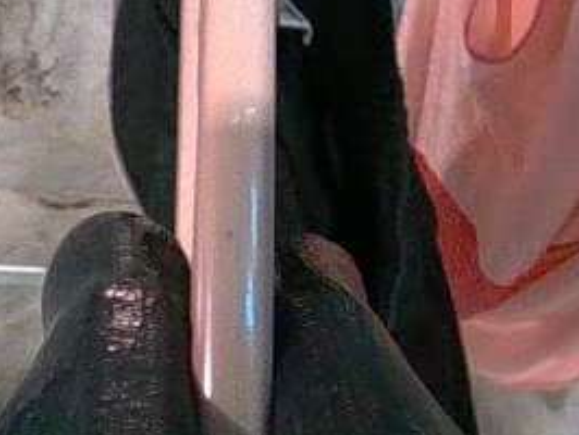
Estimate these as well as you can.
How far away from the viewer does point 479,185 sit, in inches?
27.3 in or so.
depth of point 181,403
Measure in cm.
I'd estimate 6.4 cm.
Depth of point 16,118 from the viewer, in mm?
The depth is 1342 mm.
